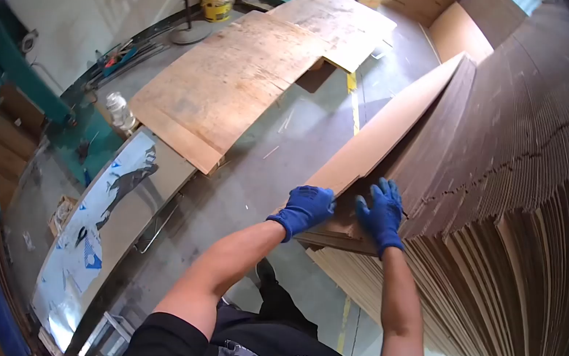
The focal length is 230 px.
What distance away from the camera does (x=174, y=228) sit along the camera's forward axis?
117.8 centimetres

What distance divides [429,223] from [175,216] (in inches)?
49.17

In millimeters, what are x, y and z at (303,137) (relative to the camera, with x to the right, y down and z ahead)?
(128, -276, 1507)

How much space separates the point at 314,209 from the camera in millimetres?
433

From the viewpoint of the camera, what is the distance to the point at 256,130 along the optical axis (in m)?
1.479

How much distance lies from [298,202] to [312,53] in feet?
4.672

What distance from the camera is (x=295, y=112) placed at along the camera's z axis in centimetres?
156.4

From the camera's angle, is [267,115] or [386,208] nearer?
[386,208]

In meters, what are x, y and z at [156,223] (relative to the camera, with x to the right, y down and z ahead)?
(-0.769, 0.266, 1.175)

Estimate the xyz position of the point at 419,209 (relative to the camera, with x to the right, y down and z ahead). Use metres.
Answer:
(0.340, 0.075, 0.488)

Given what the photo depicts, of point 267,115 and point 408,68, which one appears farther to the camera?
point 408,68

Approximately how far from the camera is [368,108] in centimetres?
170.9

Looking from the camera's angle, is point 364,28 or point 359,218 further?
point 364,28

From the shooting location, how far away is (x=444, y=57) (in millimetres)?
2374

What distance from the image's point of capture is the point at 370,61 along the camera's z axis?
1778mm

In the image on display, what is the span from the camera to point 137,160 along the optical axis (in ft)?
3.573

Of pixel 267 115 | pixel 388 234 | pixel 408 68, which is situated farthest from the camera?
pixel 408 68

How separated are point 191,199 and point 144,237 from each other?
38.1 centimetres

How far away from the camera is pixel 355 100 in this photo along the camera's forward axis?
168.8cm

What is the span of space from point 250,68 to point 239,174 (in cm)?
70.7

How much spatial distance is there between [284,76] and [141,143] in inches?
38.44

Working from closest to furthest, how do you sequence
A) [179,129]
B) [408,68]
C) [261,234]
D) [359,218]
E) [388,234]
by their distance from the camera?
[261,234] → [388,234] → [359,218] → [179,129] → [408,68]

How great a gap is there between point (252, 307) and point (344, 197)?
71.9cm
